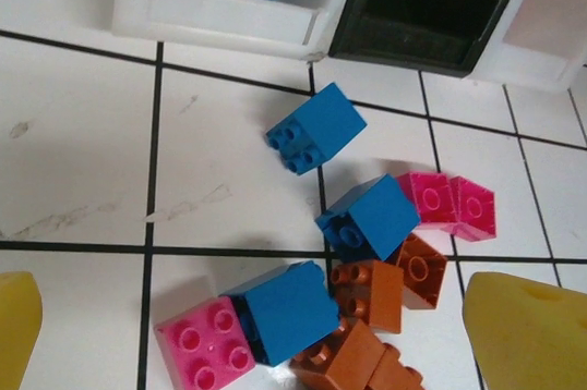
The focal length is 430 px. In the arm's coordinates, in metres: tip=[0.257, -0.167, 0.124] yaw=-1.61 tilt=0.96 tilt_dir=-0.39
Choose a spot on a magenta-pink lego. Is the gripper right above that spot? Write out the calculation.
Magenta-pink lego: pixel (204, 345)
Where the gripper would land: (133, 310)
Error right in the picture ~ 0.027 m
Error up in the picture ~ -0.013 m
Picture right, in the arm's axes = (cos(yaw), sin(yaw)) = (cos(-1.61), sin(-1.61)) = (-0.039, -0.999)
Picture up, in the arm's axes = (-sin(yaw), cos(yaw)) = (0.999, -0.039)
Move = error right * picture right + error up * picture up = 0.027 * (-0.039, -0.999) + (-0.013) * (0.999, -0.039) = (-0.014, -0.026) m
New position = tip + move = (0.257, -0.167) + (-0.014, -0.026) = (0.243, -0.193) m
Length of the move = sqrt((-0.014)**2 + (-0.026)**2) = 0.030 m
Lined up (within 0.02 m)? 0.030 >= 0.02, so no
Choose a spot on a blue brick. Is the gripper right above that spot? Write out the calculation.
Blue brick: pixel (371, 220)
Where the gripper would land: (133, 310)
Error right in the picture ~ 0.110 m
Error up in the picture ~ 0.044 m
Picture right, in the arm's axes = (cos(yaw), sin(yaw)) = (cos(-1.61), sin(-1.61)) = (-0.039, -0.999)
Picture up, in the arm's axes = (-sin(yaw), cos(yaw)) = (0.999, -0.039)
Move = error right * picture right + error up * picture up = 0.110 * (-0.039, -0.999) + 0.044 * (0.999, -0.039) = (0.040, -0.112) m
New position = tip + move = (0.257, -0.167) + (0.040, -0.112) = (0.297, -0.279) m
Length of the move = sqrt(0.040**2 + (-0.112)**2) = 0.119 m
Lined up (within 0.02 m)? 0.119 >= 0.02, so no
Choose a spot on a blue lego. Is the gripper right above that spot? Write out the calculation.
Blue lego: pixel (308, 138)
Where the gripper would land: (133, 310)
Error right in the picture ~ 0.076 m
Error up in the picture ~ 0.084 m
Picture right, in the arm's axes = (cos(yaw), sin(yaw)) = (cos(-1.61), sin(-1.61)) = (-0.039, -0.999)
Picture up, in the arm's axes = (-sin(yaw), cos(yaw)) = (0.999, -0.039)
Move = error right * picture right + error up * picture up = 0.076 * (-0.039, -0.999) + 0.084 * (0.999, -0.039) = (0.081, -0.079) m
New position = tip + move = (0.257, -0.167) + (0.081, -0.079) = (0.338, -0.246) m
Length of the move = sqrt(0.081**2 + (-0.079)**2) = 0.113 m
Lined up (within 0.02 m)? 0.113 >= 0.02, so no
